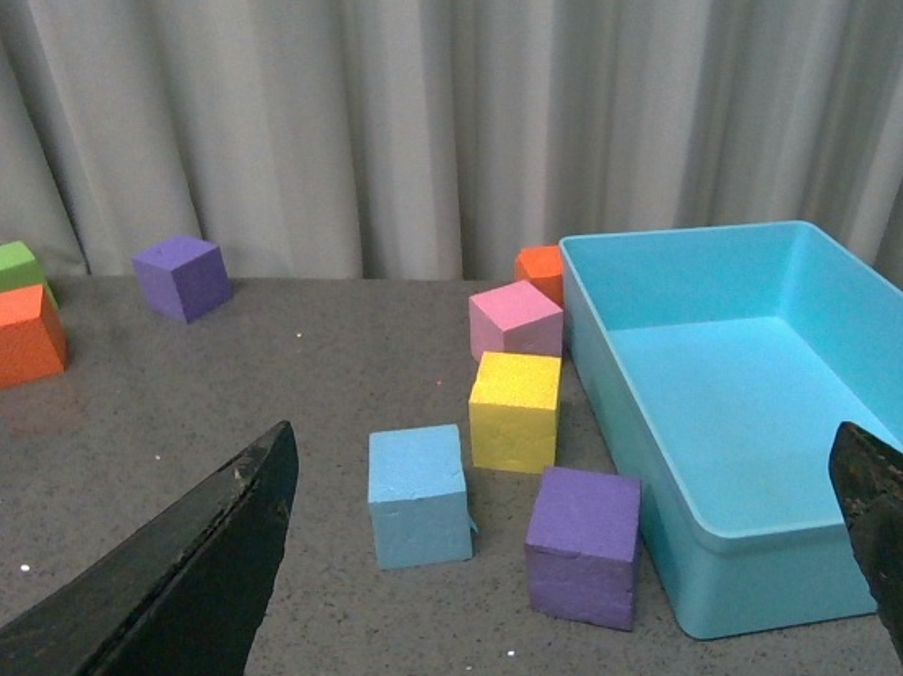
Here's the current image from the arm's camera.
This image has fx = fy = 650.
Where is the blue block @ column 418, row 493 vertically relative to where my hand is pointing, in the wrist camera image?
down: 0.217 m
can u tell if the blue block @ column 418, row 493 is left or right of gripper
left
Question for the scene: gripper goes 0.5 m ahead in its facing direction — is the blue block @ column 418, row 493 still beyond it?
nope
